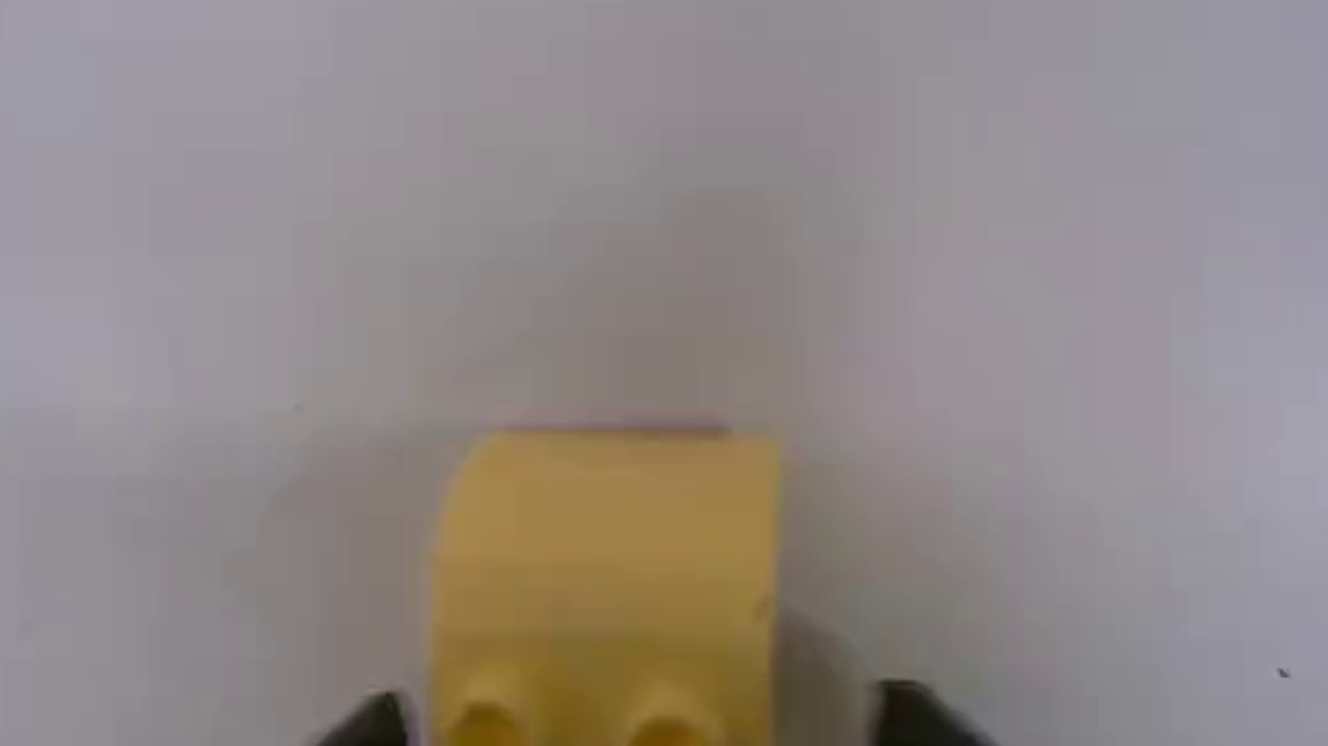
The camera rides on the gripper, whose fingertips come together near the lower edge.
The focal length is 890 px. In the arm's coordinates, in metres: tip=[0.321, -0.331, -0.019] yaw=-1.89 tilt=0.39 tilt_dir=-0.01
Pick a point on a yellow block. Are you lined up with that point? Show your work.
Yellow block: pixel (603, 541)
Going straight down, the gripper lands at: (647, 735)
Error right in the picture ≈ -0.001 m
Error up in the picture ≈ 0.027 m
Picture right, in the arm's axes = (cos(yaw), sin(yaw)) = (cos(-1.89), sin(-1.89)) = (-0.314, -0.949)
Picture up, in the arm's axes = (-sin(yaw), cos(yaw)) = (0.949, -0.314)
Move = error right * picture right + error up * picture up = -0.001 * (-0.314, -0.949) + 0.027 * (0.949, -0.314) = (0.026, -0.008) m
Goal = tip + move = (0.321, -0.331) + (0.026, -0.008) = (0.347, -0.339) m
Length of the move = sqrt(0.026^2 + (-0.008)^2) = 0.027 m
Lined up (within 0.02 m)? 0.027 >= 0.02, so no
